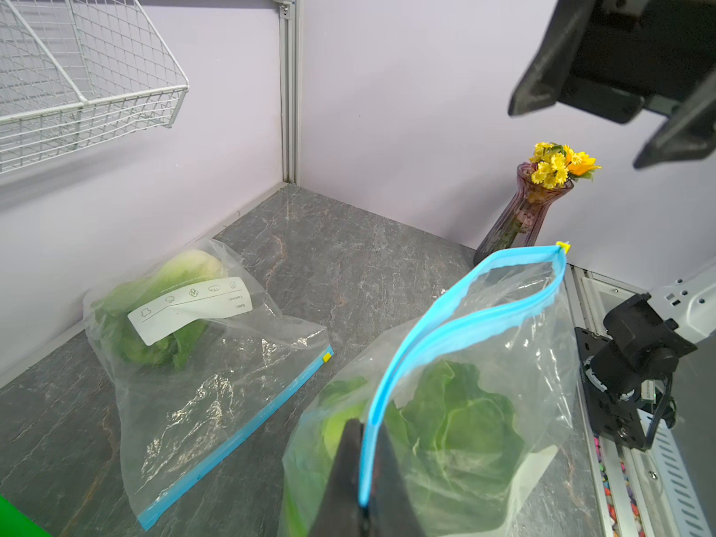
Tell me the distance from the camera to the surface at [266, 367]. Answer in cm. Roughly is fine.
43
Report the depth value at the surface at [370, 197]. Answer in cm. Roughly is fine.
83
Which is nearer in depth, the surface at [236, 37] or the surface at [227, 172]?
surface at [236, 37]
